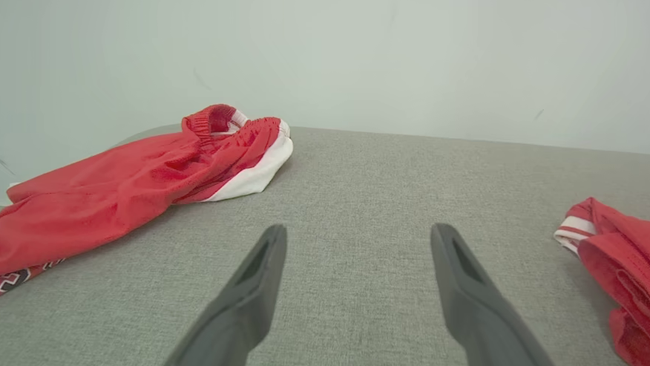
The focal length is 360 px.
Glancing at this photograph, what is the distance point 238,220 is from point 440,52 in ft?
1.48

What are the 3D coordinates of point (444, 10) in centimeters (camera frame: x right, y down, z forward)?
(17.9, -25.8, 55.7)

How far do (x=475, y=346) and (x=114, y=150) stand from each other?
42.9 centimetres

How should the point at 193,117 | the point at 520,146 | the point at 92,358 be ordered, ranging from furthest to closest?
the point at 520,146 > the point at 193,117 > the point at 92,358

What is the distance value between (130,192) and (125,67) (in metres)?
0.47

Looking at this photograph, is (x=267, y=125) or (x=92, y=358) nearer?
(x=92, y=358)

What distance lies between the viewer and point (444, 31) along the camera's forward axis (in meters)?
0.57

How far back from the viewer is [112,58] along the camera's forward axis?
2.108ft

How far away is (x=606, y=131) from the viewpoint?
599 mm

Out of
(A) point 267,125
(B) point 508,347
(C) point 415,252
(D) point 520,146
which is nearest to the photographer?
(B) point 508,347

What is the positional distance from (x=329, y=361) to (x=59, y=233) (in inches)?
8.13

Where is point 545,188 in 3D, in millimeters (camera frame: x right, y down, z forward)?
(212, 4, 333)

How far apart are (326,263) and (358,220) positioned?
0.173 ft

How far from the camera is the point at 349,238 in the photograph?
0.27m

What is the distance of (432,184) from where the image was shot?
1.098ft

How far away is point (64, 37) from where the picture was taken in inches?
25.01

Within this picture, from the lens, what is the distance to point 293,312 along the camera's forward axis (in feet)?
0.70

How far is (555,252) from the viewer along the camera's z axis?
250mm

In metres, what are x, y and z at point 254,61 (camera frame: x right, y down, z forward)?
(-0.114, -0.195, 0.621)

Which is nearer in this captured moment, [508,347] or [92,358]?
[508,347]

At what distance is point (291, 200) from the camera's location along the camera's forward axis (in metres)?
0.31

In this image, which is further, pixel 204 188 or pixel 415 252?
pixel 204 188

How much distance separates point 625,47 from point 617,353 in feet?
1.85
